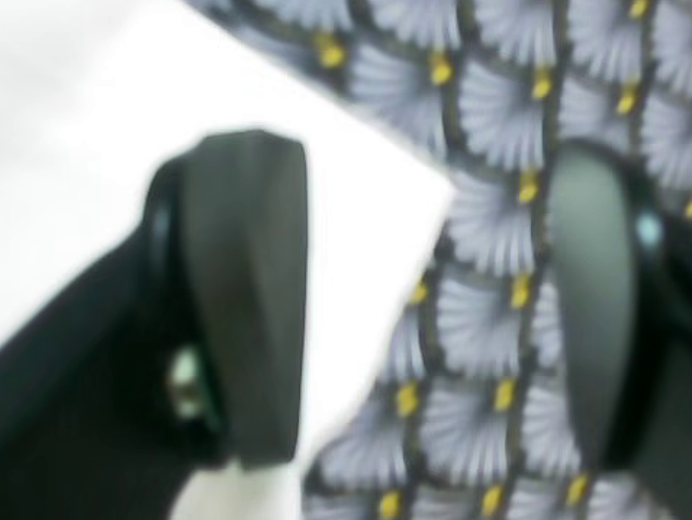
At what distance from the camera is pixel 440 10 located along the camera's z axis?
0.183 meters

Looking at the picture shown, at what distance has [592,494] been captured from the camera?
0.705ft

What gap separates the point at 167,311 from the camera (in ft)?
0.295

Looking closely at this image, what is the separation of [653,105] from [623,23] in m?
0.023

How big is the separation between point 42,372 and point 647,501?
0.195 metres

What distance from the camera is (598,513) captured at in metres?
0.216

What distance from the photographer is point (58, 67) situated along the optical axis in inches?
6.26

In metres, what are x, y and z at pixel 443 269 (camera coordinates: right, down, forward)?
(0.024, 0.002, 0.191)

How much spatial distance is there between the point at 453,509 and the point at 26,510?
0.479 ft

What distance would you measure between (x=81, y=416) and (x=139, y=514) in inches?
0.70

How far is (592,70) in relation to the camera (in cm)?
19.9

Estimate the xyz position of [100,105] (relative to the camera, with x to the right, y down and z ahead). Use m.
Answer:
(-0.047, -0.031, 0.162)

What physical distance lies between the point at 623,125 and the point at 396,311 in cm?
8.0

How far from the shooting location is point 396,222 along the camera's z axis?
0.185 metres

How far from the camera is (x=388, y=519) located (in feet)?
0.635

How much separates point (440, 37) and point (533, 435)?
0.340 ft

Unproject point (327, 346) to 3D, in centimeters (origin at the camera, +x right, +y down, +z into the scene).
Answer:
(-0.4, 2.0, 18.3)

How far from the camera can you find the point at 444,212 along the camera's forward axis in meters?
0.189
